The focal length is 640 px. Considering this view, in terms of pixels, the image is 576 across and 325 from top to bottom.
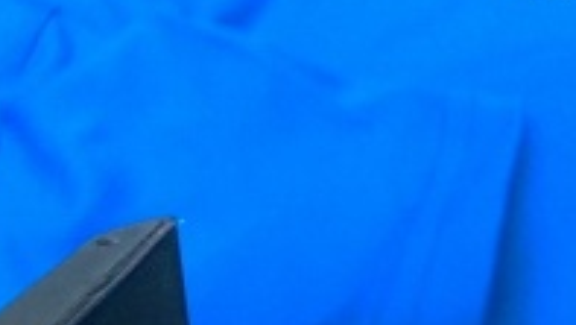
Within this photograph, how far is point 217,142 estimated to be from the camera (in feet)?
0.532

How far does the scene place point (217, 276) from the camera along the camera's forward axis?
0.143 metres

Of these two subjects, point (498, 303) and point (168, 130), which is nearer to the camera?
point (498, 303)

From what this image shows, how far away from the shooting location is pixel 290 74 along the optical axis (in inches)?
6.67

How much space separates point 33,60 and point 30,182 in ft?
0.130

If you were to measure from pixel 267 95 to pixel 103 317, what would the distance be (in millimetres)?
98

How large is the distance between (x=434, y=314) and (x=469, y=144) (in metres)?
0.043

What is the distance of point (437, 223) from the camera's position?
0.458 feet

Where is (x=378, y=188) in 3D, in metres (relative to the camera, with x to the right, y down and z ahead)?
(0.021, 0.006, 0.147)

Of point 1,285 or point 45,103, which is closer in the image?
point 1,285

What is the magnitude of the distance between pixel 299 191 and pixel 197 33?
0.192 ft

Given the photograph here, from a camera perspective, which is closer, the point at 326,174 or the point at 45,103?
the point at 326,174

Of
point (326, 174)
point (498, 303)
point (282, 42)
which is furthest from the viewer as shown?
point (282, 42)

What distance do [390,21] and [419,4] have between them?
0.010 m

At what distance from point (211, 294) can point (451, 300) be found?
2.05 inches

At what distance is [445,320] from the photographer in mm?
128

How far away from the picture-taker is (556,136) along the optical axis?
0.478ft

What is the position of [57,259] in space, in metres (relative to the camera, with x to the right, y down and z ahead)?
(-0.051, 0.022, 0.153)

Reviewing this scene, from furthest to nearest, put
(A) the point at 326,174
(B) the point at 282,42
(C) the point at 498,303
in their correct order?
1. (B) the point at 282,42
2. (A) the point at 326,174
3. (C) the point at 498,303

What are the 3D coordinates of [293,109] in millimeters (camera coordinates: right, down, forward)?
(2, -13, 163)

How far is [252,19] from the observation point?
0.182 m

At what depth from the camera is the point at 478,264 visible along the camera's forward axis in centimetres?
13.3

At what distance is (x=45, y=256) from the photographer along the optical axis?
0.505 ft
